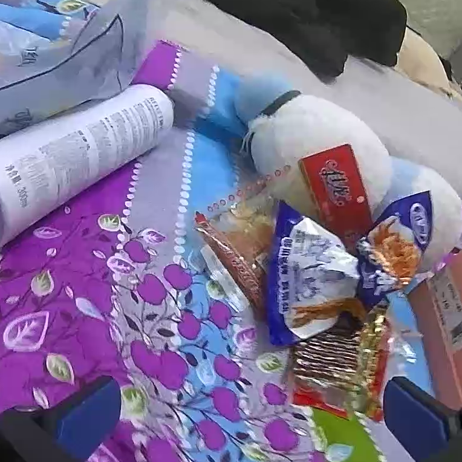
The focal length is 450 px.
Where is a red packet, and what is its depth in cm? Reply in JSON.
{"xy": [337, 187], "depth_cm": 37.9}
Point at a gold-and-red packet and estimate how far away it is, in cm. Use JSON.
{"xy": [343, 363], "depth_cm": 33.6}
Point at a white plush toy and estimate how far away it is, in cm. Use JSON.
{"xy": [315, 138], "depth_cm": 37.8}
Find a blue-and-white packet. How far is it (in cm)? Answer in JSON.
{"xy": [307, 277], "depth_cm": 33.1}
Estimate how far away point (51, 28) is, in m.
0.343
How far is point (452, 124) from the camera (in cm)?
86.8
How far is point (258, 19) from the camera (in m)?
0.599
